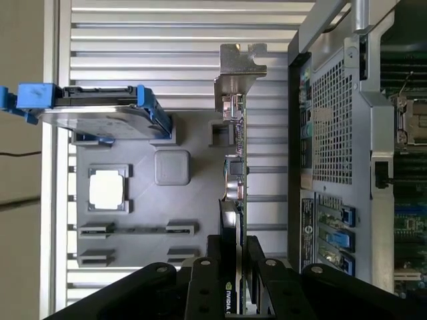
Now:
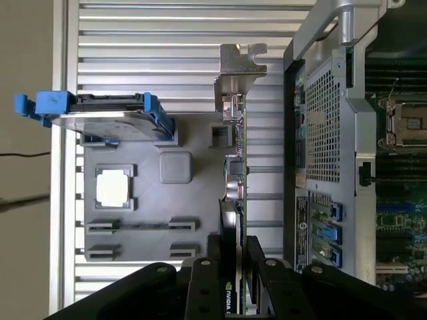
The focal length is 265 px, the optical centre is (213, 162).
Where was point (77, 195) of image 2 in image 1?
[69, 196]
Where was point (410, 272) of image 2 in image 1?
[423, 279]
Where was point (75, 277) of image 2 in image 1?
[67, 283]
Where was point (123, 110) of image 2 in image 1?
[114, 104]
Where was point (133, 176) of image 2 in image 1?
[128, 176]
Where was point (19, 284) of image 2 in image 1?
[15, 286]
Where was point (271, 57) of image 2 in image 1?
[275, 50]
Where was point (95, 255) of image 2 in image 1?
[87, 261]
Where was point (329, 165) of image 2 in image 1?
[339, 164]
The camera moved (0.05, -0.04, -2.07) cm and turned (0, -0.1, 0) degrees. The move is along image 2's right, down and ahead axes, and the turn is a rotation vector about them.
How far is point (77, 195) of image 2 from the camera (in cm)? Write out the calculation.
Match in image 1: (69, 196)
Lens distortion: small
Corrected for the turn = (69, 196) rotated by (0, 0.1, 0) degrees = (70, 196)
Parallax in x = 70 - 77 = -7 px, too small to triangulate
Depth ≈ 37.7 cm
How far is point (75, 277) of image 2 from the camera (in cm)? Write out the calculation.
Match in image 1: (67, 283)
Lens distortion: small
Corrected for the turn = (67, 283) rotated by (0, 0.1, 0) degrees = (68, 283)
Parallax in x = 68 - 75 = -7 px, too small to triangulate
Depth ≈ 37.7 cm
